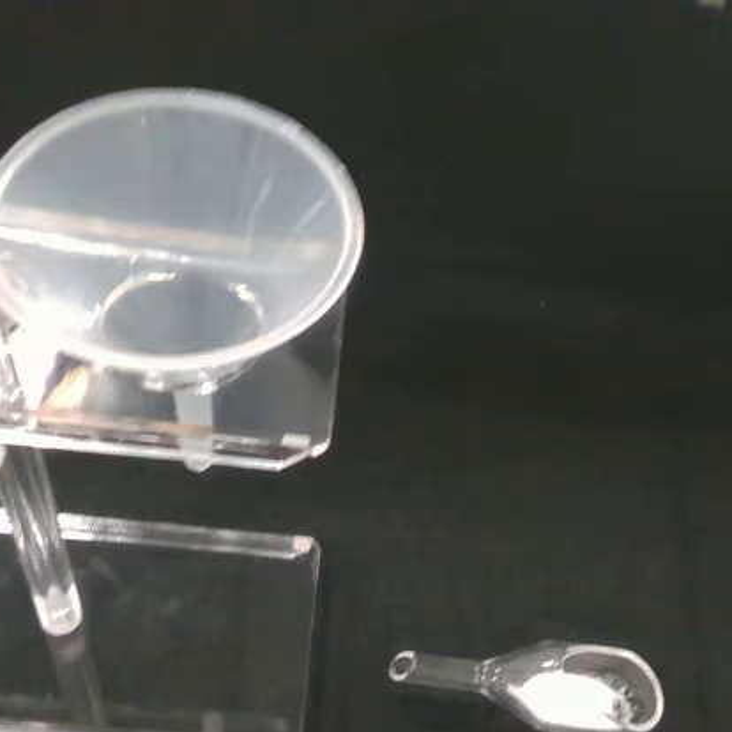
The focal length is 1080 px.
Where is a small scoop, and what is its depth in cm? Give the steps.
Location: (573, 690)
Endpoints: (391, 664), (661, 701)
Apparent size = √((661 - 391)² + (701 - 664)²) = 273 px
Physical size ≈ 10.6 cm
Depth = focal length · physical size / apparent size = 1080 · 10.6 / 273 = 41.9 cm
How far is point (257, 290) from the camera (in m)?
0.29
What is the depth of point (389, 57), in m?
0.69
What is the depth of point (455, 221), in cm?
60.5
